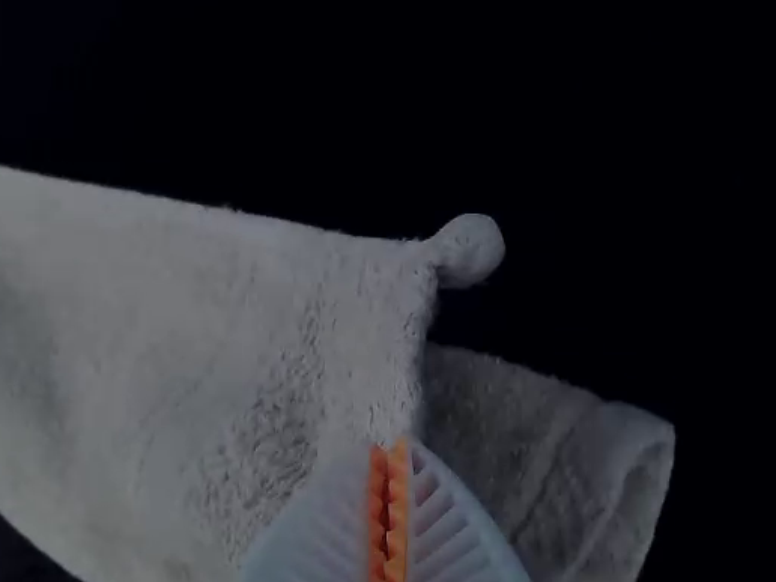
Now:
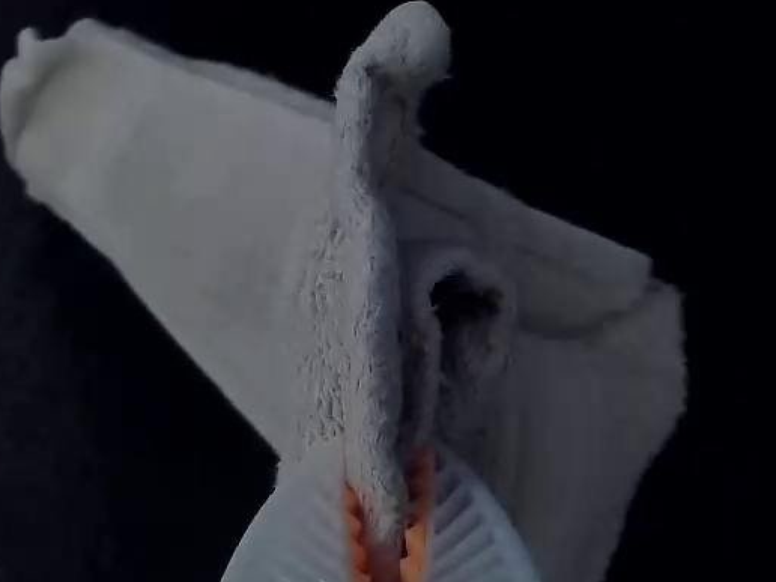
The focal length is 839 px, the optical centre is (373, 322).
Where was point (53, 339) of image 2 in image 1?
out of view
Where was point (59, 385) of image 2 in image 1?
out of view
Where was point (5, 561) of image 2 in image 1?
out of view
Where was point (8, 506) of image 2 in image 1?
out of view
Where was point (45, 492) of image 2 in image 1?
out of view
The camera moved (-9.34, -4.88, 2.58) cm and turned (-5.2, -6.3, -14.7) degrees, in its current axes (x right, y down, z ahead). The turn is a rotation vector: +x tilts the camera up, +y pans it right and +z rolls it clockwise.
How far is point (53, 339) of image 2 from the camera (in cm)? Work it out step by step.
Match in image 1: out of view, so can't triangulate
Estimated depth: about 34.6 cm
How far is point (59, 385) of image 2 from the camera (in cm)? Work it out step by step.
Match in image 1: out of view, so can't triangulate
Estimated depth: about 33.6 cm
